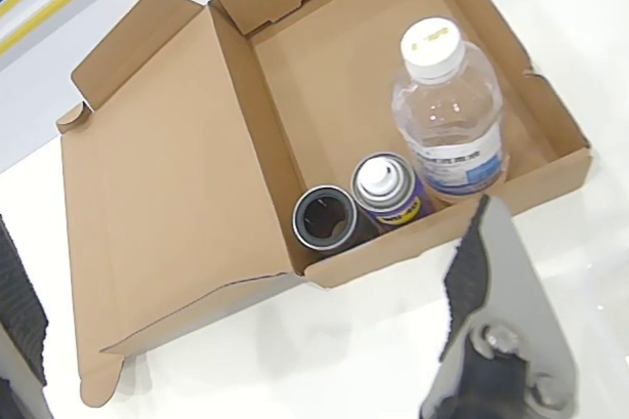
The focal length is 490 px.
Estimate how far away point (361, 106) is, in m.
0.466
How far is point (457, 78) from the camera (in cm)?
26.3
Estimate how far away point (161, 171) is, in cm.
50.2
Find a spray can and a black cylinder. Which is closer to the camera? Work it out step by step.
Spray can: pixel (387, 187), depth ≈ 32.2 cm
Black cylinder: pixel (324, 217), depth ≈ 37.8 cm
Compare the depths: 32.2 < 37.8
Answer: spray can
